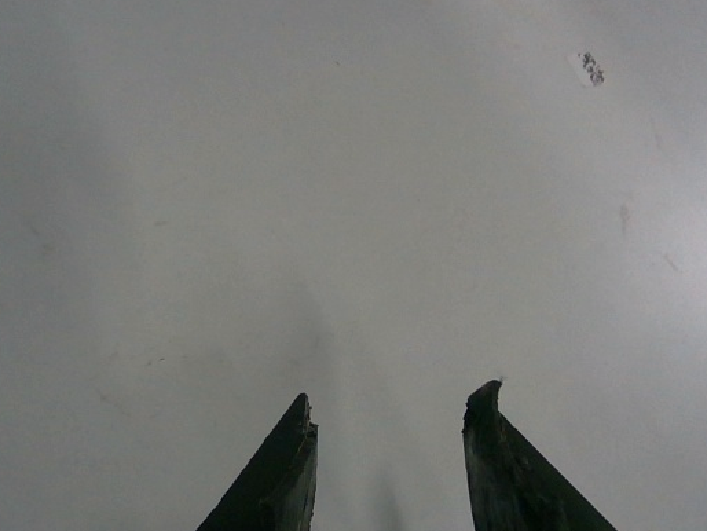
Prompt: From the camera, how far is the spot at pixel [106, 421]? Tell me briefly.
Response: Maybe 12.4 cm.

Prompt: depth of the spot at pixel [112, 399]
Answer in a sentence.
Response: I'd say 12.6 cm.

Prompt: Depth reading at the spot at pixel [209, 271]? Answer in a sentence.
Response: The spot at pixel [209, 271] sits about 14.8 cm away.

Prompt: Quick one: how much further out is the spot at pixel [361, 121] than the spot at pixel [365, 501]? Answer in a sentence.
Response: That's about 5.5 cm.

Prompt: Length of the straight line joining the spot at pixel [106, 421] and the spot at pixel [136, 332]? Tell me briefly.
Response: Around 2.3 cm, point to point.

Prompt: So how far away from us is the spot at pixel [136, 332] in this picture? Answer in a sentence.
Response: Its depth is about 13.5 cm.

